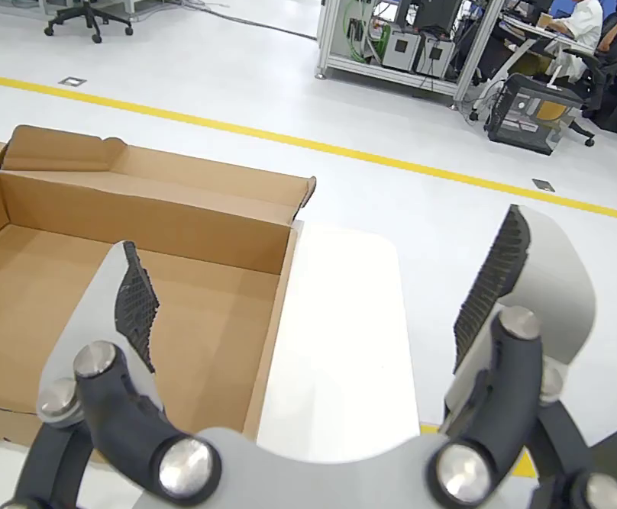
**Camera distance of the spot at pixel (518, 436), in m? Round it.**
0.07m

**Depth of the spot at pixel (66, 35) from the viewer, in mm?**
2620mm

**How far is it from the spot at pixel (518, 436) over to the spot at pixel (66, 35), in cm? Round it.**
359cm

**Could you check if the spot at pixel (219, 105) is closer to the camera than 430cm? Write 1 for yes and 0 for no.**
1

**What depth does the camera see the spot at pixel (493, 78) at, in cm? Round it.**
267cm

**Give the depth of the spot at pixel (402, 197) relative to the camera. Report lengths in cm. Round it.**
180cm

